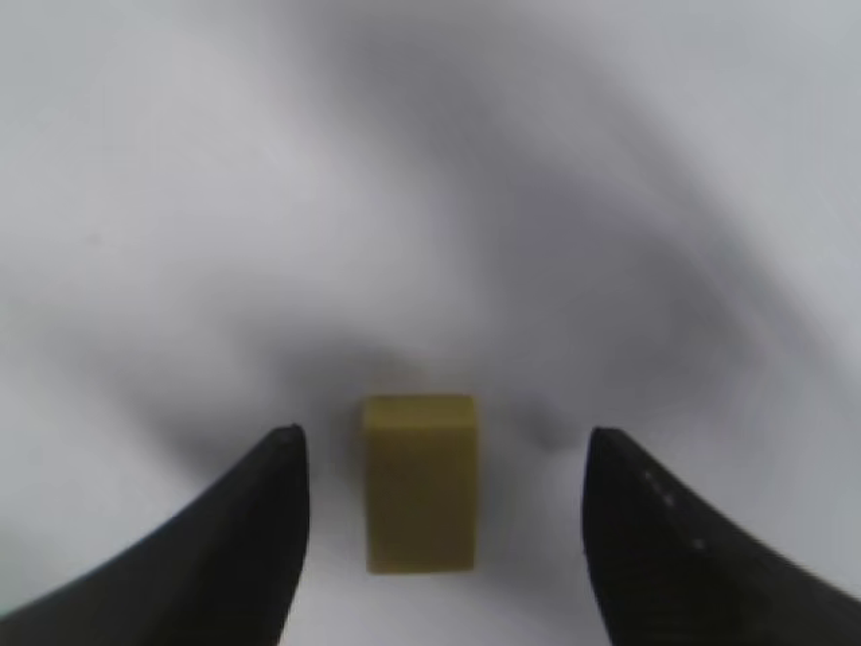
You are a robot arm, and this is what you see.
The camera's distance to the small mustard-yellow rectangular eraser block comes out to 12.5 cm.
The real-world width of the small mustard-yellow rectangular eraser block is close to 2.1 cm.
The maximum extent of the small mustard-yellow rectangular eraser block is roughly 3.5 cm.
